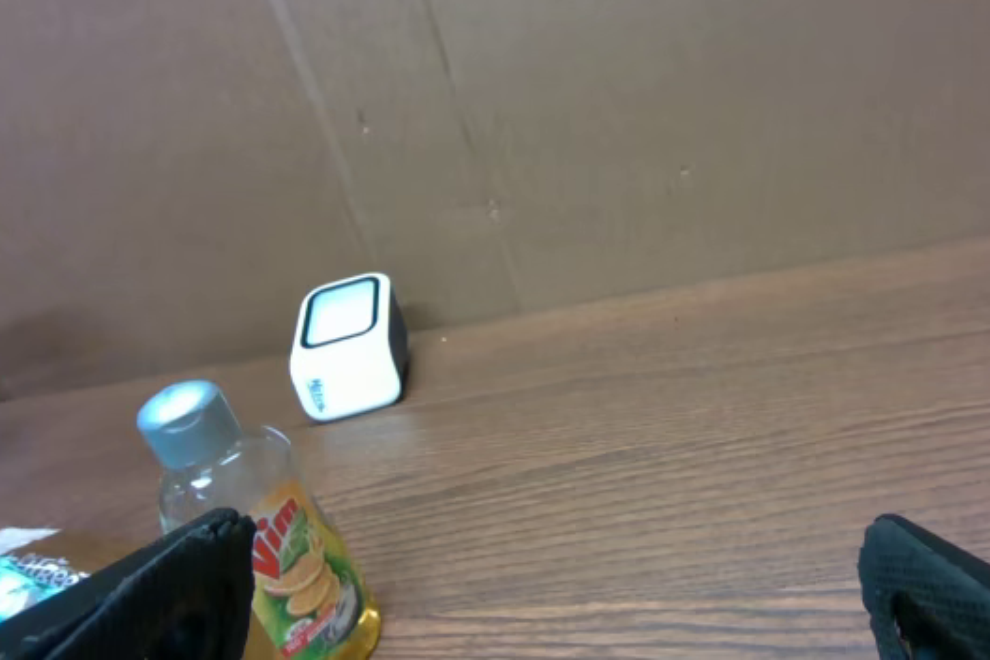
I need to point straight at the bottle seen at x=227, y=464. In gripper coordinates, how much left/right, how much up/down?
Move the gripper 0.15 metres to the left and 0.09 metres down.
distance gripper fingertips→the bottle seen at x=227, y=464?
I'd put it at 0.22 metres.
